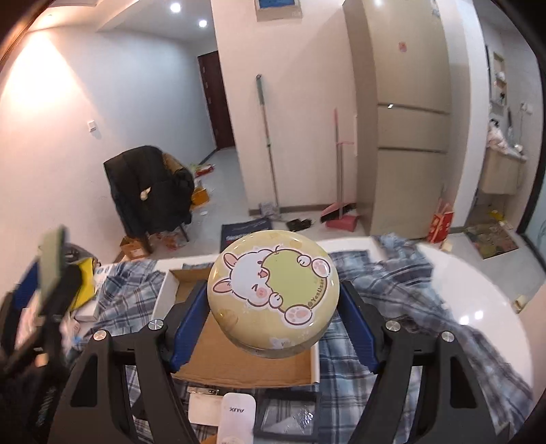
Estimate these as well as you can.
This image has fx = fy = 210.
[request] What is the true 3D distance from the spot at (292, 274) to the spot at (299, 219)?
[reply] About 64.5 in.
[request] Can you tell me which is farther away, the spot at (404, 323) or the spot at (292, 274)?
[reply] The spot at (404, 323).
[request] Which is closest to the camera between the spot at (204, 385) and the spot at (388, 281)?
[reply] The spot at (204, 385).
